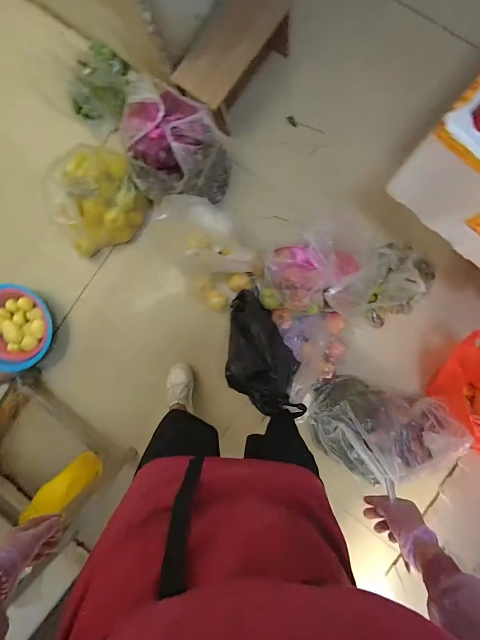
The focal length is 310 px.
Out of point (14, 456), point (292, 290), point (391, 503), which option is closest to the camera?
point (391, 503)

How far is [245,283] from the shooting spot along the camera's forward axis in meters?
1.155

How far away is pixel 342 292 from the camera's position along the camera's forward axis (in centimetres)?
101.9

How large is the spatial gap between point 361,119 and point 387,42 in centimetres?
30.0

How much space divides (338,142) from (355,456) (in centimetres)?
112.8

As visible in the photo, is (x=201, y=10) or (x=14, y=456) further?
(x=14, y=456)

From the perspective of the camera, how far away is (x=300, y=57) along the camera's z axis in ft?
3.944

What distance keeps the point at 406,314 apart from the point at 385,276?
21.2 centimetres

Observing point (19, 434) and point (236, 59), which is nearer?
point (236, 59)

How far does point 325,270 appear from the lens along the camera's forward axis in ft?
3.244

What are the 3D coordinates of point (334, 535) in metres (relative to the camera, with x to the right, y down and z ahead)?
(0.145, 0.331, 0.482)

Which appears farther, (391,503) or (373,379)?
(373,379)

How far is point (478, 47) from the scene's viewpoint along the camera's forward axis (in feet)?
3.447

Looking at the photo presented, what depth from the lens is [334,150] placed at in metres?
1.191

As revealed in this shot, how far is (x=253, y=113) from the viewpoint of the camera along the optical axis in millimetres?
1211

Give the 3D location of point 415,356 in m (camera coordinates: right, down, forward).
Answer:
(0.667, 0.139, 1.190)

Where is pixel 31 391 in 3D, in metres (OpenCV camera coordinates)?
(-0.807, 0.275, 1.213)

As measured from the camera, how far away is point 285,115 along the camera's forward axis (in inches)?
48.94

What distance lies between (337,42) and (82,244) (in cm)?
126.5

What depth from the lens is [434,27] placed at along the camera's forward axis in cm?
109.2

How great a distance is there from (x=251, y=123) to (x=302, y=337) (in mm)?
853

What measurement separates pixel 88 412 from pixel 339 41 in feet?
5.809

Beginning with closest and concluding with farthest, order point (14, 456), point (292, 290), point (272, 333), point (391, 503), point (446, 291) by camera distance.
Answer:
point (391, 503) < point (272, 333) < point (292, 290) < point (446, 291) < point (14, 456)
